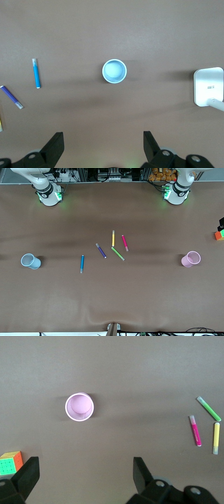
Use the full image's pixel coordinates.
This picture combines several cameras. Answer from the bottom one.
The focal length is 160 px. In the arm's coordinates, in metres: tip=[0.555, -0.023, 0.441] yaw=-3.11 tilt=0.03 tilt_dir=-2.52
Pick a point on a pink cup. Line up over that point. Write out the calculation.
Pink cup: pixel (79, 406)
Where the gripper would land: (91, 414)
Offset right in the picture ~ -0.041 m
Offset up in the picture ~ 0.031 m
Picture right, in the arm's axes = (cos(yaw), sin(yaw)) = (cos(-3.11), sin(-3.11)) = (-1.000, -0.032)
Picture up, in the arm's axes = (-sin(yaw), cos(yaw)) = (0.032, -1.000)
Move = offset right * picture right + offset up * picture up = -0.041 * (-1.000, -0.032) + 0.031 * (0.032, -1.000) = (0.042, -0.030) m
Target = tip + move = (0.555, -0.023) + (0.042, -0.030) = (0.597, -0.053) m
Distance to move = sqrt(0.042**2 + (-0.030)**2) = 0.052 m
Lined up before the move (within 0.02 m)? 0.052 >= 0.02, so no
